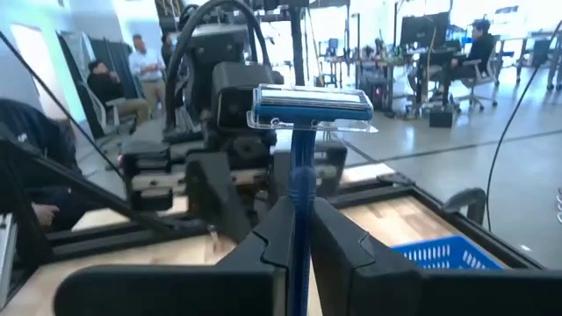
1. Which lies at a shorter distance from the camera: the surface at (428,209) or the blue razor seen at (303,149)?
blue razor seen at (303,149)
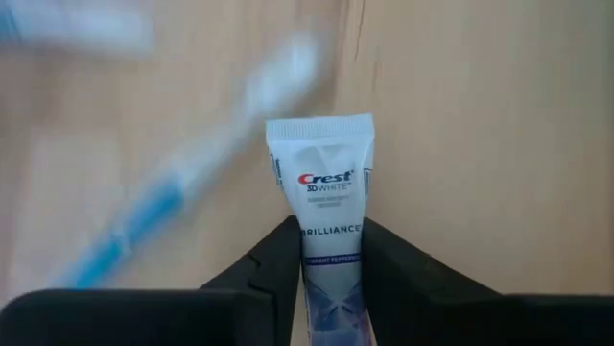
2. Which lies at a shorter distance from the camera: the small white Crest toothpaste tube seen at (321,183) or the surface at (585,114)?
small white Crest toothpaste tube seen at (321,183)
